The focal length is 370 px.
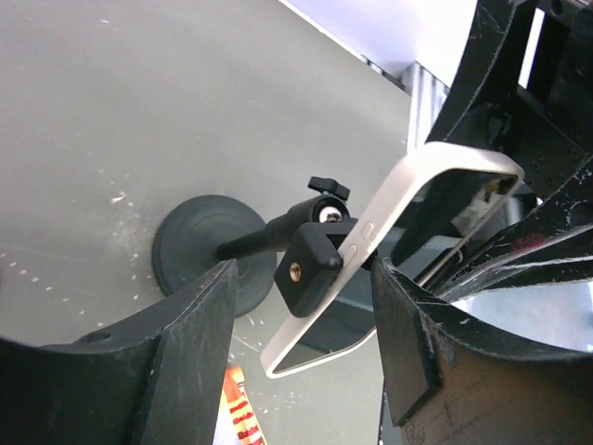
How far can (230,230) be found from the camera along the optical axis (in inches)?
13.16

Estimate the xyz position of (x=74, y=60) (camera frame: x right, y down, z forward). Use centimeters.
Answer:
(-18.9, -13.7, 31.2)

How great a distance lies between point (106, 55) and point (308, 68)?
9.15 inches

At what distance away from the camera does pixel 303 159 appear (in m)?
0.42

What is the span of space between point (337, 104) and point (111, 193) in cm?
29.5

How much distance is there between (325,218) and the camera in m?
0.19

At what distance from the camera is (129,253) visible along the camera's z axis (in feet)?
0.97

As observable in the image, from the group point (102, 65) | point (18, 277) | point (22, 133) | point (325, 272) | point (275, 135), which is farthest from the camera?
point (275, 135)

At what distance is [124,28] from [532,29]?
1.119 feet

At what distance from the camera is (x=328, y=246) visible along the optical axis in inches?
5.77

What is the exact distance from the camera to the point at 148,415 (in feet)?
0.22

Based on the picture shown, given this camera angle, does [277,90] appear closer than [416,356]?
No

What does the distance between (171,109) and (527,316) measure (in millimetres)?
586

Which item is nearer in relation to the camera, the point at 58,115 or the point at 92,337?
the point at 92,337

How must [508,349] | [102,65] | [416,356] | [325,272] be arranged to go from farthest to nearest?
[102,65], [325,272], [416,356], [508,349]

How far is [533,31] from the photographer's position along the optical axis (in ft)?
0.48

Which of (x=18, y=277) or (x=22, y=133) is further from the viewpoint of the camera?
(x=22, y=133)

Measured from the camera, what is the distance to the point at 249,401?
31.7cm

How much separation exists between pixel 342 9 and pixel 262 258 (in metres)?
0.39

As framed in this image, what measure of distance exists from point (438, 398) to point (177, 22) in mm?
417

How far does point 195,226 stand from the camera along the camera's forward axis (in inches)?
12.37

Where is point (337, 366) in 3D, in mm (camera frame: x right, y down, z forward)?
(42, 145, 372)

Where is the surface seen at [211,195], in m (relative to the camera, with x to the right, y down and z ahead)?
(-0.077, -0.025, 0.336)
